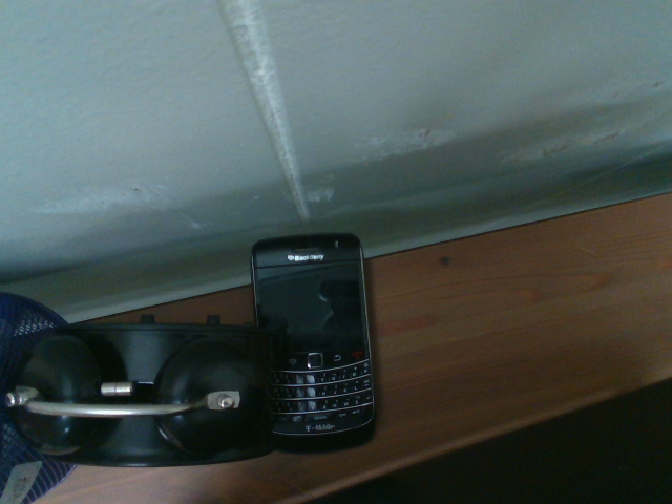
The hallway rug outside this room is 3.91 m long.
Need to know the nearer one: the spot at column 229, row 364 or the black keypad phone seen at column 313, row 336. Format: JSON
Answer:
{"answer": "spot at column 229, row 364"}
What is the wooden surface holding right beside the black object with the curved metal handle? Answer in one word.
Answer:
Phone
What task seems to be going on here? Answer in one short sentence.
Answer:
No clear task is under way; the objects are just resting on the wooden surface.
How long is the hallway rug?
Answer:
3.91 m
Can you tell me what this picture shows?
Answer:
A black BlackBerry phone with a keyboard sits on a wooden surface against a pale wall, beside a black object with two rounded domes and a metal handle, with a blue mesh item at the left edge.
